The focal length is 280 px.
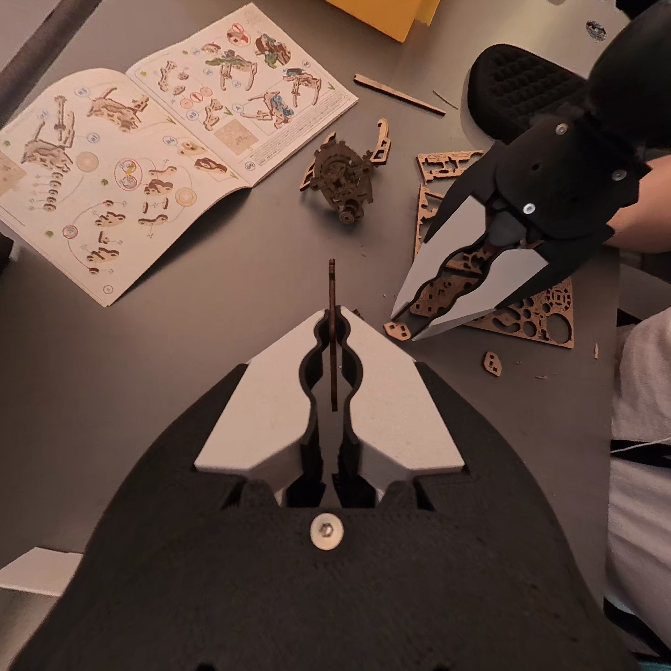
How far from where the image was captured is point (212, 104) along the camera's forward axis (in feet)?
0.816

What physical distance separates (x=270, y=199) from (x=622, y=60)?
8.61 inches

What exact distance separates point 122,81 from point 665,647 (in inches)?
35.12

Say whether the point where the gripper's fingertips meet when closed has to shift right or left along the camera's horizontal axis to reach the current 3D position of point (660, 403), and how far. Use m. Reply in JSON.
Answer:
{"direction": "right", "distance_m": 0.294}

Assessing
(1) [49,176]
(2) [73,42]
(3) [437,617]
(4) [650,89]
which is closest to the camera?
(3) [437,617]

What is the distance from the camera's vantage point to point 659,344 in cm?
27.1

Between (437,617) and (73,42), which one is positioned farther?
(73,42)

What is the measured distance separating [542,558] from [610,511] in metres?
0.328

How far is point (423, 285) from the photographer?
213mm

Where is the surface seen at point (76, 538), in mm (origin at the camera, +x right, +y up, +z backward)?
(-160, -126, -174)

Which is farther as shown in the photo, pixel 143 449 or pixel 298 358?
pixel 143 449

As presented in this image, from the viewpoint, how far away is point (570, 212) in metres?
0.166

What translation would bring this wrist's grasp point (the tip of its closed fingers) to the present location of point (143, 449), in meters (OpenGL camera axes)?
(-0.130, -0.092, -0.038)

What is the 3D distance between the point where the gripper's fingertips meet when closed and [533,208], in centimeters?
13.9

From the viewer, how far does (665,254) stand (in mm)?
644

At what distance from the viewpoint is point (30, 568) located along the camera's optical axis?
0.152 metres

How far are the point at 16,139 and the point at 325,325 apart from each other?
0.899 feet

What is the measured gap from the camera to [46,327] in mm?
192

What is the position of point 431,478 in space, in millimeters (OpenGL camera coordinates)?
(21, -32, -62)

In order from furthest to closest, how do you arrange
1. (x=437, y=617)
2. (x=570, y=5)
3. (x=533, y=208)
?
1. (x=570, y=5)
2. (x=533, y=208)
3. (x=437, y=617)

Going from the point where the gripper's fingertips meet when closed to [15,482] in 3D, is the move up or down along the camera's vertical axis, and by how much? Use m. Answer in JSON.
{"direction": "down", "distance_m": 0.104}

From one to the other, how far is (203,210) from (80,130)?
104 millimetres

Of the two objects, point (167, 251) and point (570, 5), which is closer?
point (167, 251)

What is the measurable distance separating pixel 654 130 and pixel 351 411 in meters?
0.142

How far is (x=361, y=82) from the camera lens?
0.289m

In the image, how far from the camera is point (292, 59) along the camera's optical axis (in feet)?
0.915

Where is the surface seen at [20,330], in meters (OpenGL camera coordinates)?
(-0.211, 0.004, -0.189)
